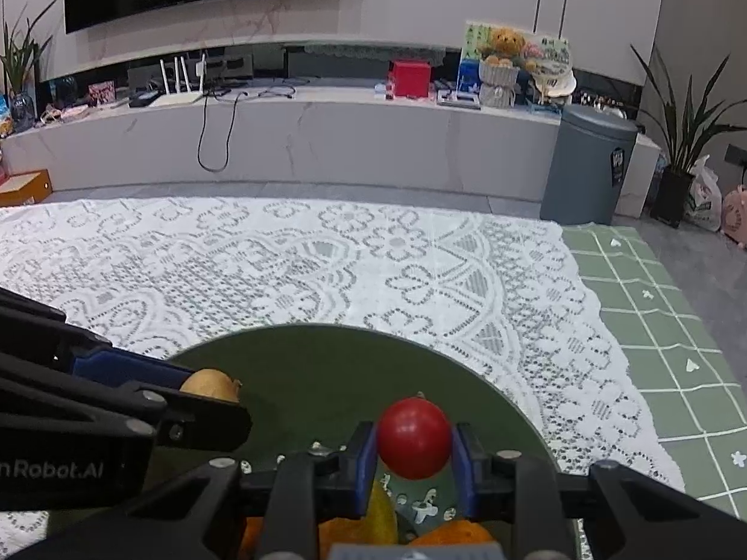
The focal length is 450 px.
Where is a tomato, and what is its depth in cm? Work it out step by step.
Position in the image: (414, 436)
Edges: (414, 397), (414, 479)
Span in the image = 479 - 397 = 82 px
Physical span ≈ 2.8 cm
Depth = focal length * physical span / span in the image = 450 * 2.8 / 82 = 15.4 cm
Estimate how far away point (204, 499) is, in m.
0.075
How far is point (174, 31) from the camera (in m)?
1.301
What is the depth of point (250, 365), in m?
0.205
